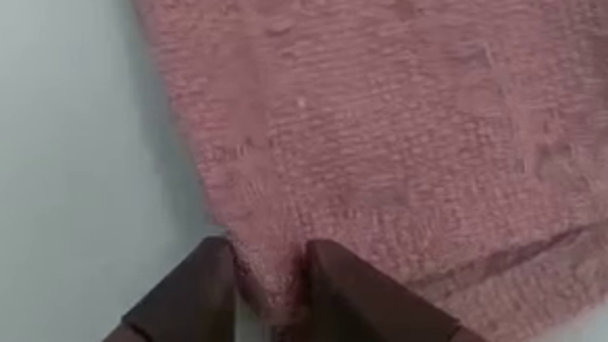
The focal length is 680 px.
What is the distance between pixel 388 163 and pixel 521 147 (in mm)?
28

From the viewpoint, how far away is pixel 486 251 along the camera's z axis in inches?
5.08

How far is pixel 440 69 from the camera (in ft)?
0.429

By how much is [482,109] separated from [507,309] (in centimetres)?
3.7

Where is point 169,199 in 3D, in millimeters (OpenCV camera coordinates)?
(-24, 5, 117)

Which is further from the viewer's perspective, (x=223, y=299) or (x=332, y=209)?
(x=332, y=209)

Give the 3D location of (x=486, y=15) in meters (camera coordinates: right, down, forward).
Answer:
(0.034, -0.030, 0.135)

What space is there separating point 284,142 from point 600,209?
63mm

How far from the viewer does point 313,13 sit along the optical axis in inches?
4.87

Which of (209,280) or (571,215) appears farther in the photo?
(571,215)

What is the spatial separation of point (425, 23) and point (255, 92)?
0.118 feet

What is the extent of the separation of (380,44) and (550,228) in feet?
0.153

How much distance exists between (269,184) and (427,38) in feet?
0.137

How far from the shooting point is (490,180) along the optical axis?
13.1cm

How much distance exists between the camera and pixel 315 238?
0.118 m

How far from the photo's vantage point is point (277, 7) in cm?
12.2

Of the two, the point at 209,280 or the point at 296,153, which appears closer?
the point at 209,280

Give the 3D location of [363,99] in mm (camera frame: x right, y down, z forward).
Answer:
(10, -13, 124)

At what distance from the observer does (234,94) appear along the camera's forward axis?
0.386 ft

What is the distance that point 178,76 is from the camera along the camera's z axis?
0.379ft

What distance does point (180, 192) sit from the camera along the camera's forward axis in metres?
0.118
